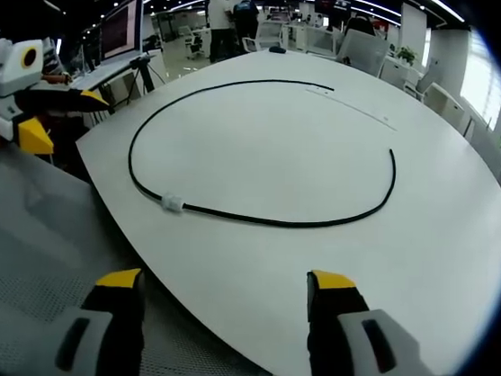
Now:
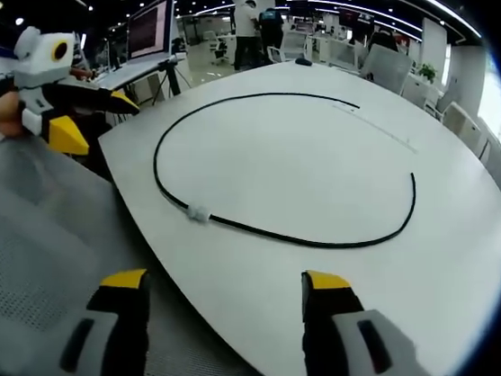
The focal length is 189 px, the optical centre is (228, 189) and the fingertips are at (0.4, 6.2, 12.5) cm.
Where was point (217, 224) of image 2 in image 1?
[191, 213]
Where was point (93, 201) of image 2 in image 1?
[73, 203]
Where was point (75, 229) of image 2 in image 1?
[56, 230]
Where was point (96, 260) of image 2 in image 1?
[79, 259]
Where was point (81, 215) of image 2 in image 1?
[61, 217]
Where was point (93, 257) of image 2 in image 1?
[75, 256]
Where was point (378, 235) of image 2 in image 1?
[359, 211]
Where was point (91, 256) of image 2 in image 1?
[74, 256]
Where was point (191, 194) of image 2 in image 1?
[166, 187]
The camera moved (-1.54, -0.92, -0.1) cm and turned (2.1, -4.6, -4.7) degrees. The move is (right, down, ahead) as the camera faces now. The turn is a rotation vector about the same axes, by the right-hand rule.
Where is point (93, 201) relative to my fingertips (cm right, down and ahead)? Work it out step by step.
Same point in image 1: (73, 203)
Lens distortion: too large to triangulate
Estimated depth ≈ 24.7 cm
Right of the camera ≈ -21.7 cm
Down from the camera ≈ 1.9 cm
Offset = (right, down, depth) - fingertips = (-21.7, 1.9, 24.7) - (0.4, 6.2, 12.5) = (-22.1, -4.3, 12.2) cm
Between the fingers? no
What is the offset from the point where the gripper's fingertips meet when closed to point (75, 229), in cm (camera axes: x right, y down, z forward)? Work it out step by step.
Same point in image 1: (56, 230)
Lens distortion: too large to triangulate
Estimated depth ≈ 17.6 cm
Right of the camera ≈ -19.2 cm
Down from the camera ≈ 5.0 cm
Offset = (right, down, depth) - fingertips = (-19.2, 5.0, 17.6) - (0.4, 6.2, 12.5) = (-19.6, -1.2, 5.1) cm
Between the fingers? no
